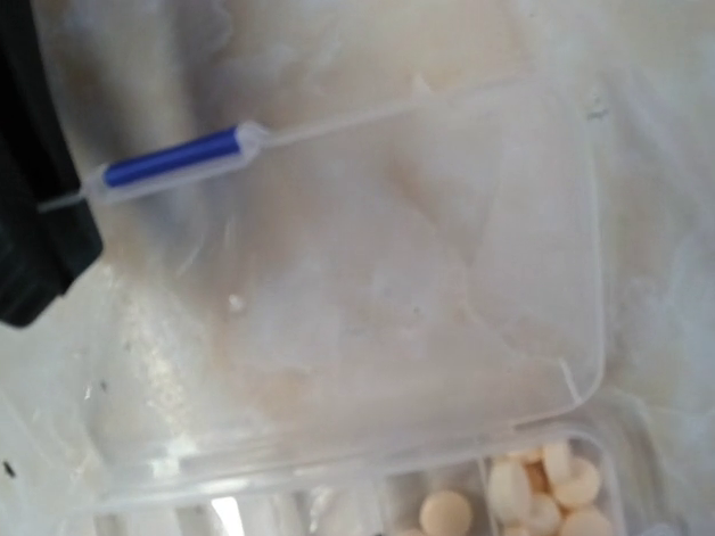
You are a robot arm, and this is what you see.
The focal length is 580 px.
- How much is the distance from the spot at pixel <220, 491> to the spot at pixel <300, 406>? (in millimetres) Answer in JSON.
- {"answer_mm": 29}
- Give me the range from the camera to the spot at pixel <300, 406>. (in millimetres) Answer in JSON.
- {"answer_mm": 132}
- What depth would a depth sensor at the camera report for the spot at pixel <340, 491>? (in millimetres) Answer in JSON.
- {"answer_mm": 129}
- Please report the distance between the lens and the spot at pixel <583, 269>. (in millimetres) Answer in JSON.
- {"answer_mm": 126}
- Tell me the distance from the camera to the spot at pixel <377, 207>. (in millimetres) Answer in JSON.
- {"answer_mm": 134}
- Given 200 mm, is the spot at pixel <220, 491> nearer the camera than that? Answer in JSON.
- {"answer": true}
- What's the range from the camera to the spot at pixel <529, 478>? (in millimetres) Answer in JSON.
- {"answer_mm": 124}
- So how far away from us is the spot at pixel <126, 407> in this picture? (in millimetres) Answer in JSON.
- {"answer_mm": 138}
